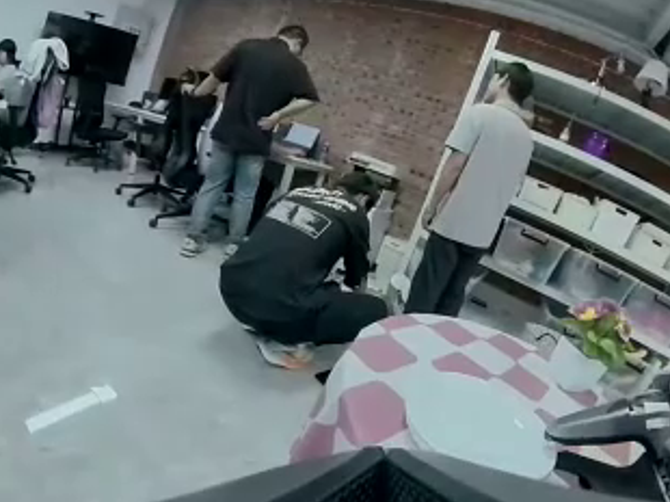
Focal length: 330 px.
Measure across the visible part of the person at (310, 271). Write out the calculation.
Physical span ≈ 62.7 cm
Edge pixels: (240, 323), (369, 229)
Span in the image = √((369 - 240)² + (323 - 229)²) = 160 px
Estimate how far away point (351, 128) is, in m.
2.75
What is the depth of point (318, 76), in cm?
275.8
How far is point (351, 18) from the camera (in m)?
2.54
